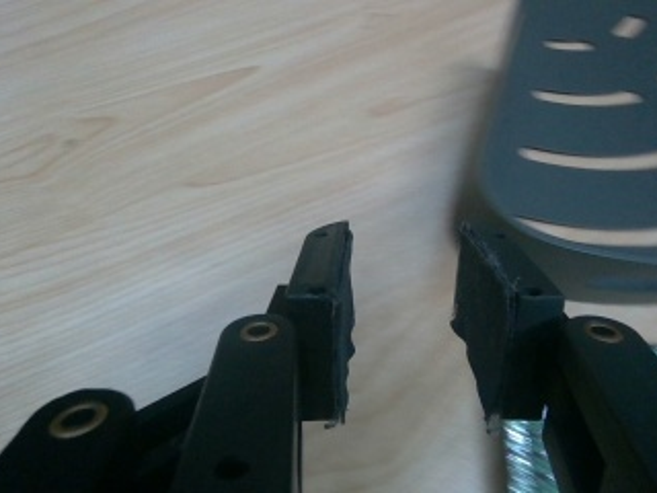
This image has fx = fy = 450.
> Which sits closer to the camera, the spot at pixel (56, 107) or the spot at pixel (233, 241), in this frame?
The spot at pixel (233, 241)
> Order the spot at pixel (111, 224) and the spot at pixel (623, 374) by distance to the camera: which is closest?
The spot at pixel (623, 374)
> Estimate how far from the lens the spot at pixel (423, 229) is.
186mm
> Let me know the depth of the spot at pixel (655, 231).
185mm
